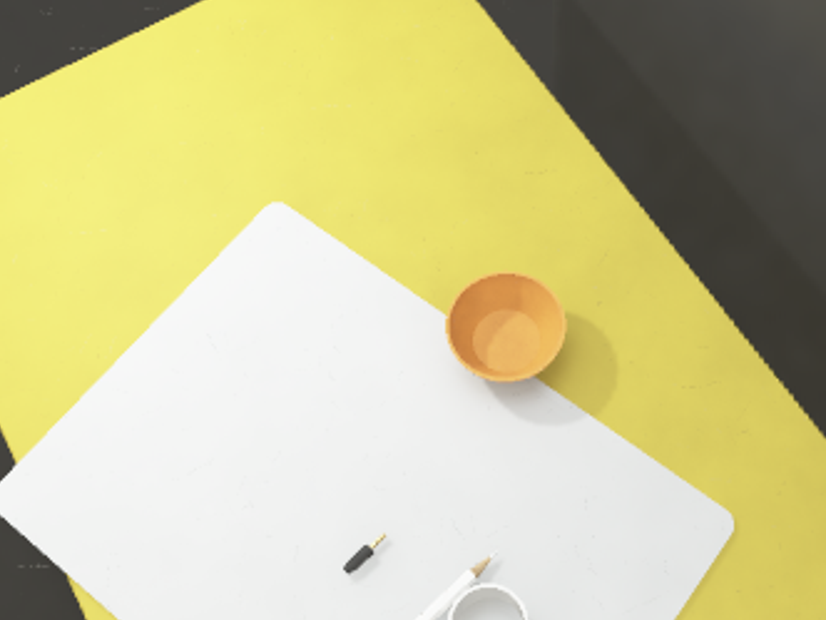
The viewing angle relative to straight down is 25°.
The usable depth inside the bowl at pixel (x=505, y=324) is 3.0 cm.
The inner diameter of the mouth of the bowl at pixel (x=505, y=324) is 8.4 cm.
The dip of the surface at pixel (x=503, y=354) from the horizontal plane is 1°.
